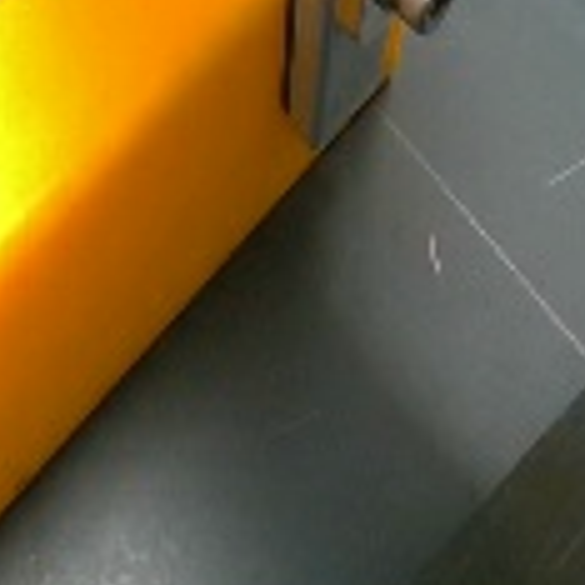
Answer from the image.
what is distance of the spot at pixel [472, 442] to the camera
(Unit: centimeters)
about 14.4 centimeters
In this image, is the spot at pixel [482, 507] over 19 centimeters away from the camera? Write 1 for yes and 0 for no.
0
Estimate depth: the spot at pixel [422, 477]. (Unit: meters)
about 0.141 meters
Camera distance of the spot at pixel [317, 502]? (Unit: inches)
about 5.4 inches
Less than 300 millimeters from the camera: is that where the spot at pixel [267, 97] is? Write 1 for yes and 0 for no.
1
